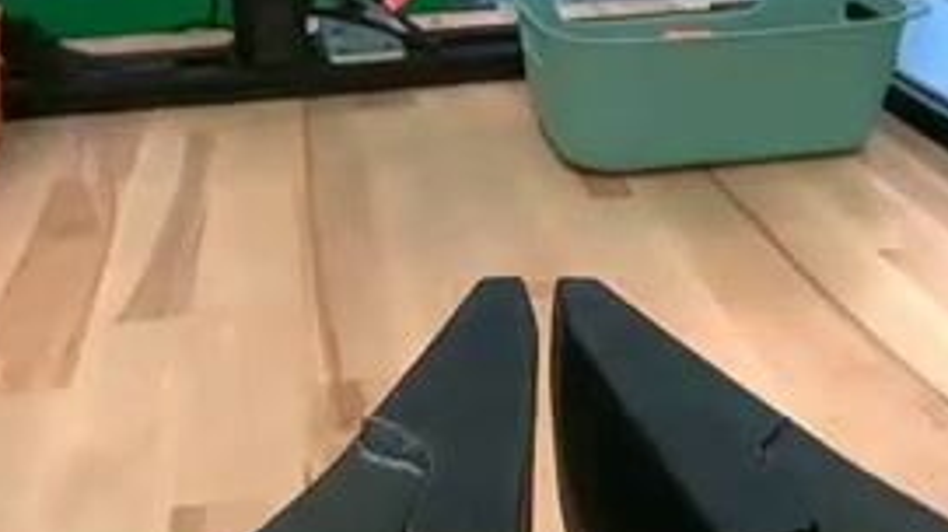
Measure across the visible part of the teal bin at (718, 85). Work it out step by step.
Actual size ~ 19.5 cm
Edges: (528, 83), (898, 55)
Size in pixels = sqrt((898 - 528)**2 + (83 - 55)**2) = 371 px
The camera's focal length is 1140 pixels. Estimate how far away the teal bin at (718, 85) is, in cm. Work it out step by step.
Depth = focal length * actual size / size in pixels = 1140 * 19.5 / 371 = 59.9 cm
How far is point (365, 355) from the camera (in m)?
0.45
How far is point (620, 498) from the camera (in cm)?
8.0
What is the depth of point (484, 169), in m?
0.63
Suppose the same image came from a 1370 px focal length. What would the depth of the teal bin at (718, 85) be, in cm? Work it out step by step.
Depth = focal length * actual size / size in pixels = 1370 * 19.5 / 371 = 72.0 cm
